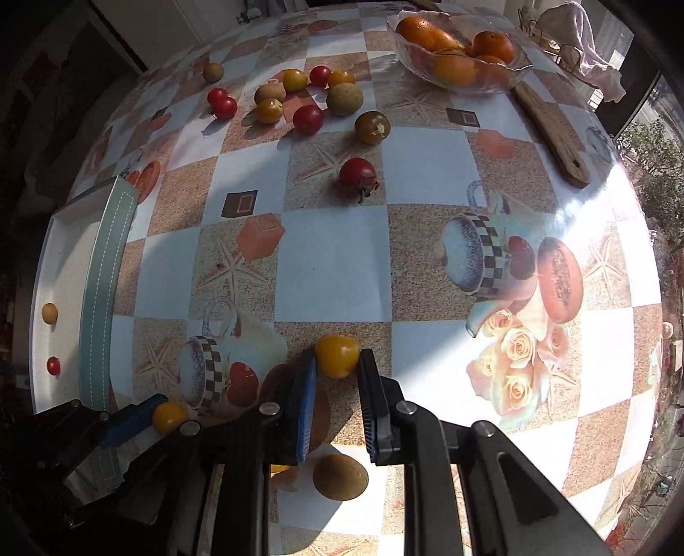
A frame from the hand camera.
What's the 3D distance point (279, 283) to point (526, 113)? Answer in a sentence.
Answer: Between point (279, 283) and point (526, 113), the distance is 24.7 cm.
what's the real distance point (226, 433) to point (356, 104)
Answer in a sentence.
Answer: distance from point (226, 433) to point (356, 104) is roughly 20.0 cm
Looking at this photo, what's the depth of point (226, 433)? Answer in a sentence.
Answer: The distance from the camera to point (226, 433) is 7.0 cm.
